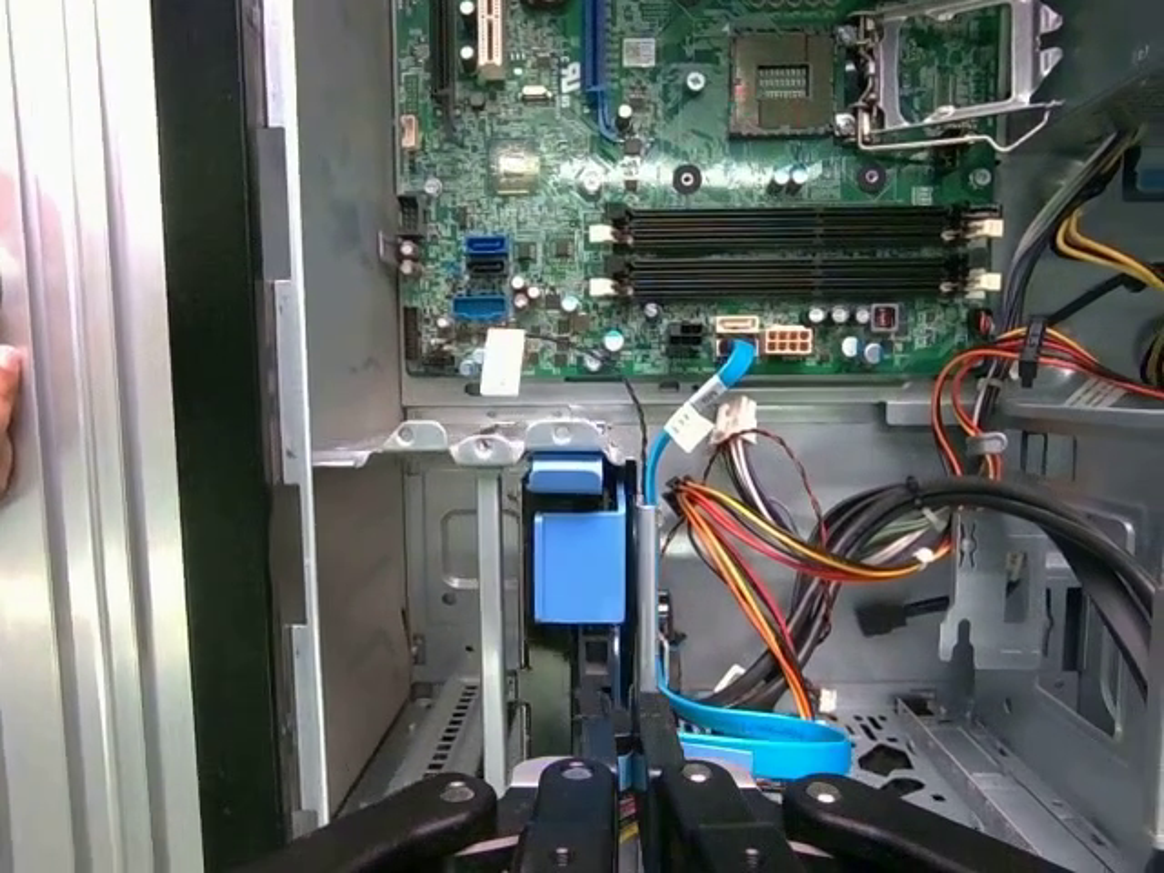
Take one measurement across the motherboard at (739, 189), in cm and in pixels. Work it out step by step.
Real span ≈ 24.3 cm
Opposite edges: (397, 189), (992, 189)
Span in pixels = 992 − 397 = 595 px
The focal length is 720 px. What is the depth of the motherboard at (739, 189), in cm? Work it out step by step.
Depth = focal length × real span / span in pixels = 720 × 24.3 / 595 = 29.4 cm
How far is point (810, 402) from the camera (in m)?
0.309
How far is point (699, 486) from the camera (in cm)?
27.4
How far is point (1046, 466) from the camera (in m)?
0.267
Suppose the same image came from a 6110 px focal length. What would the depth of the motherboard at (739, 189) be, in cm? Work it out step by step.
Depth = focal length × real span / span in pixels = 6110 × 24.3 / 595 = 249.5 cm
